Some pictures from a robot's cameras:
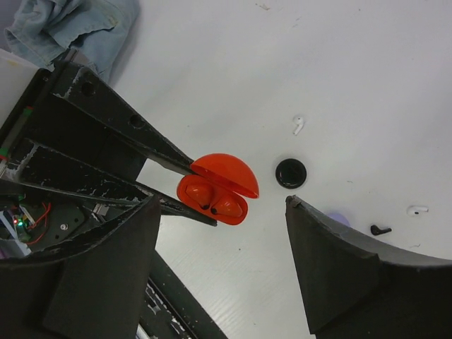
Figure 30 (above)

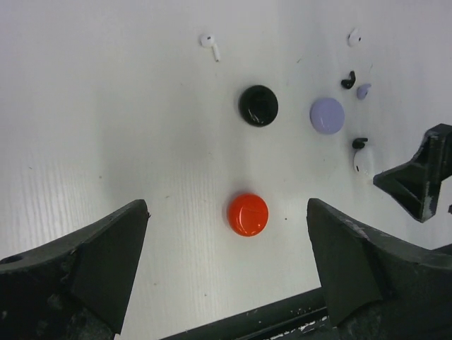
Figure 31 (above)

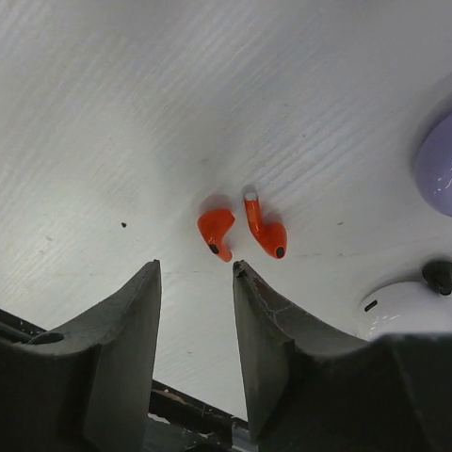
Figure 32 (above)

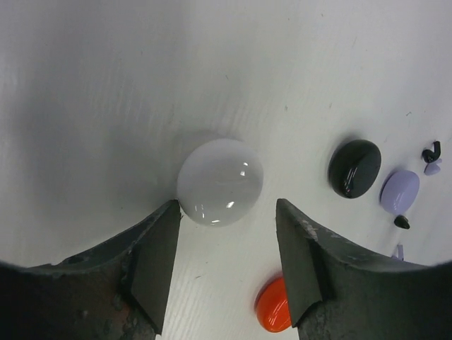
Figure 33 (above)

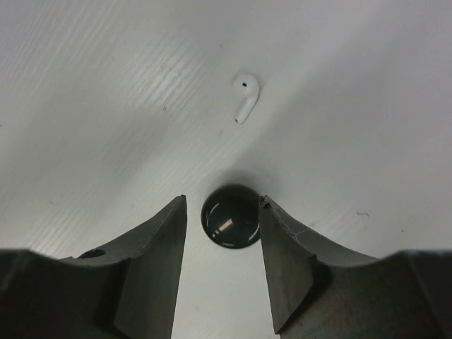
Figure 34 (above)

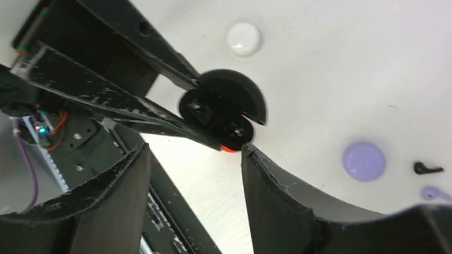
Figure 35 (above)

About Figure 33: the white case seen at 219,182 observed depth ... 5.5 in
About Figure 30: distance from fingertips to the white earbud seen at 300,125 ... 13.8 in
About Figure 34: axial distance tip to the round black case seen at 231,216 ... 0.6 in
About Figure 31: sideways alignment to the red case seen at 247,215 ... Right 0.9 in
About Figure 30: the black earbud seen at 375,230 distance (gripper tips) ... 14.4 in
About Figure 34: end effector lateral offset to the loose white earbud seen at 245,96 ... Right 0.6 in
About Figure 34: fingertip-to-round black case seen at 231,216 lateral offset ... Right 0.2 in
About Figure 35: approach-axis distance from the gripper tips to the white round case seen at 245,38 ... 11.5 in
